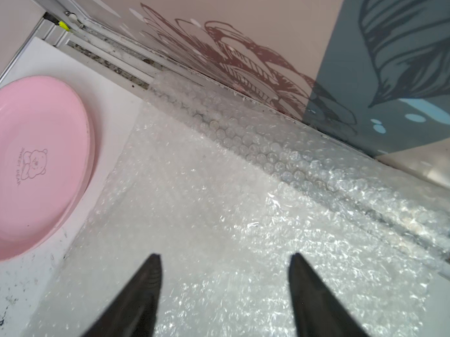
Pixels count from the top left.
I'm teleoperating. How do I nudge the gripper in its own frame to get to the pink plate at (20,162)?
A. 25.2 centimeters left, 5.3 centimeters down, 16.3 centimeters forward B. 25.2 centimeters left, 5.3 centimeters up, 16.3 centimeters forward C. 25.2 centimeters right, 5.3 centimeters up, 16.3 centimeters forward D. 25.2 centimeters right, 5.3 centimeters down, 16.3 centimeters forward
A
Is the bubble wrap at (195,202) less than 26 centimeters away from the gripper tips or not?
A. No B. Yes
B
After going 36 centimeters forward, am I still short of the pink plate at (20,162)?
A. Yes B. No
B
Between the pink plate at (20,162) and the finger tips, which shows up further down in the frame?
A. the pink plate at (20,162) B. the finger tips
B
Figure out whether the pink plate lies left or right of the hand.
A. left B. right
A
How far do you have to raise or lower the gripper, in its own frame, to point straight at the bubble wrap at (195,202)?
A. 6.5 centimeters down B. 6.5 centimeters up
A
